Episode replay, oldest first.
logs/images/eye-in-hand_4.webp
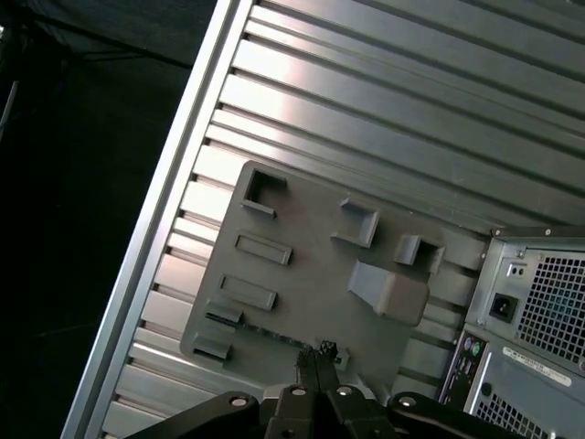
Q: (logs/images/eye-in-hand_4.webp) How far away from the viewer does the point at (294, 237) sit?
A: about 369 mm
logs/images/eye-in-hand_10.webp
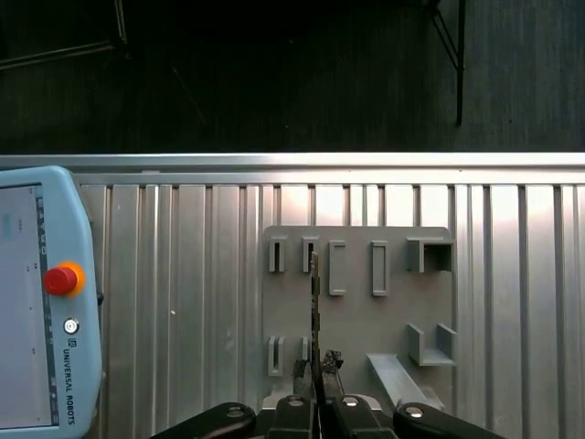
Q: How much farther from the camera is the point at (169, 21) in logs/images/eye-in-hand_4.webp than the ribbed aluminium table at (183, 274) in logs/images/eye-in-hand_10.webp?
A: 834 mm
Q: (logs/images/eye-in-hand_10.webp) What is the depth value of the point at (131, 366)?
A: about 414 mm
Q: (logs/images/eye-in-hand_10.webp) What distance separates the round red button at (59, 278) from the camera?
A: about 360 mm
